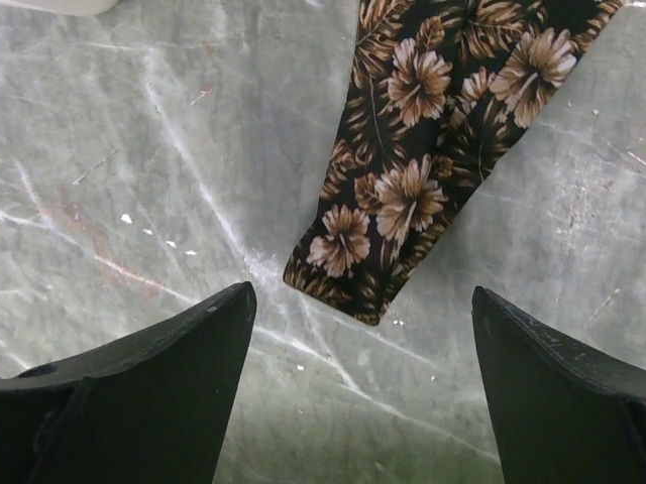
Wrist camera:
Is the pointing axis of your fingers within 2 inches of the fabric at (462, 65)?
No.
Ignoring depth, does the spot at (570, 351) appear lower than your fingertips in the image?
Yes.
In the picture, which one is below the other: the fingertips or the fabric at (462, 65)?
The fingertips.
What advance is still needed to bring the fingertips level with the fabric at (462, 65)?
5.2 centimeters.
